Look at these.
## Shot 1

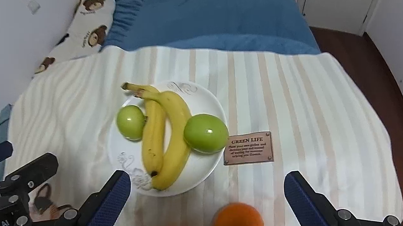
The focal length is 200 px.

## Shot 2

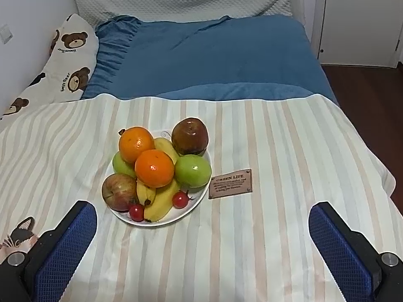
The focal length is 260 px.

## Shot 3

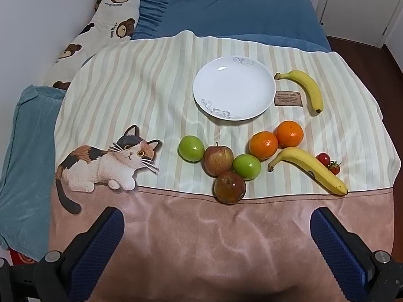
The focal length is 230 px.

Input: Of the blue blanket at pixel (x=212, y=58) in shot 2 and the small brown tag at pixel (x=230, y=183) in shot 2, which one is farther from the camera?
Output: The blue blanket lies farther out.
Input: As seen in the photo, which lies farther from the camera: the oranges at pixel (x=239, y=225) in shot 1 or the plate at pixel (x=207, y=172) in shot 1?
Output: The farther one is the plate.
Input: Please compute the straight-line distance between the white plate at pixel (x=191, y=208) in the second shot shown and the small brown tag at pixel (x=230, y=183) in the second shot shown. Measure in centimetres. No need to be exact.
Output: The distance is about 8 cm.
